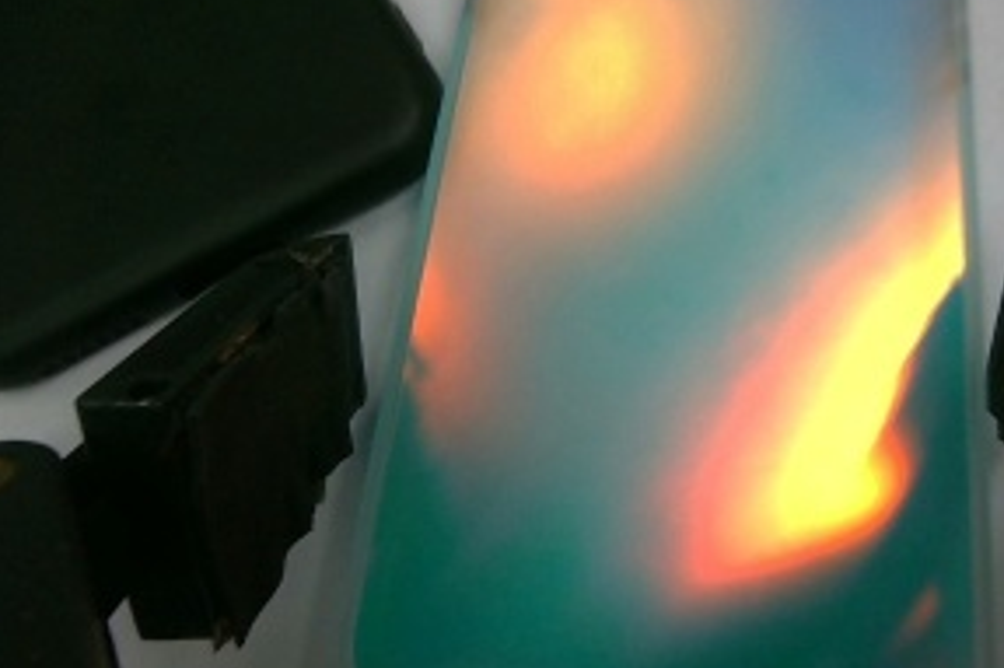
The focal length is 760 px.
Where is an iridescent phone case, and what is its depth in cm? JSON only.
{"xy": [673, 494], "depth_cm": 8.5}
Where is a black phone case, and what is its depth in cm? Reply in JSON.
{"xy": [155, 89], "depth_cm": 10.9}
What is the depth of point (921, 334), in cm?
9.0
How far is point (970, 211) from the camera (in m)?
0.110
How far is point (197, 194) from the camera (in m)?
0.104
